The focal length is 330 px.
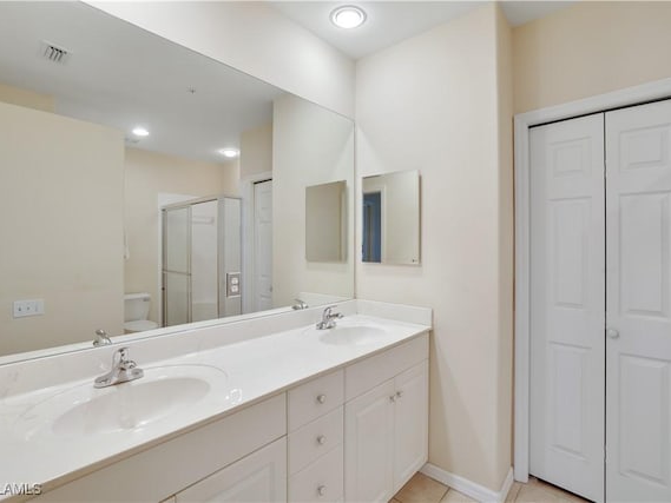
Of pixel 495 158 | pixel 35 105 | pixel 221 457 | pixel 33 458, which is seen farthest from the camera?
pixel 495 158

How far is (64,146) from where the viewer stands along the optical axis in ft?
3.77

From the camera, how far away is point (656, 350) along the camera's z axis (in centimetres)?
155

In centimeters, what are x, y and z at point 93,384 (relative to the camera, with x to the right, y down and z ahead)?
(-79, 43, 109)

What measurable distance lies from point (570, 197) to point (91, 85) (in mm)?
2230

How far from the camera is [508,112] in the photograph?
1.82 meters

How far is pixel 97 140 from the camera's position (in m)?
1.23

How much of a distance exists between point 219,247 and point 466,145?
1.37 m

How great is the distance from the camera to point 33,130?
109 cm

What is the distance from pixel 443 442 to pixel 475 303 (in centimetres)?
80

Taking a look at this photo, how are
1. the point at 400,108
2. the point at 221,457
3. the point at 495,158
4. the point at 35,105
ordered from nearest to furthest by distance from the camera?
1. the point at 221,457
2. the point at 35,105
3. the point at 495,158
4. the point at 400,108

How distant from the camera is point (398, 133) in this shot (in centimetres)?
203

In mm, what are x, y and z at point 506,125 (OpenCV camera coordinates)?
(920, -678, 1783)

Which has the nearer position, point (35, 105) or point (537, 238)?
point (35, 105)

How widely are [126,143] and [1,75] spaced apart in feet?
1.20

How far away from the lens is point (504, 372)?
68.5 inches

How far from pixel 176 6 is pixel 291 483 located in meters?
1.87

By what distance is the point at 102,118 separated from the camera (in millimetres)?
1239

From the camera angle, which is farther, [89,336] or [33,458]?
[89,336]

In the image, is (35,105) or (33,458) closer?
(33,458)

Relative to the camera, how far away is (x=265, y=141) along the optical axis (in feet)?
5.84

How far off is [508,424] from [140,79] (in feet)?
8.00

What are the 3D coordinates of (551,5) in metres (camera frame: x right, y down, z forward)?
(1.11, -1.27, 1.70)
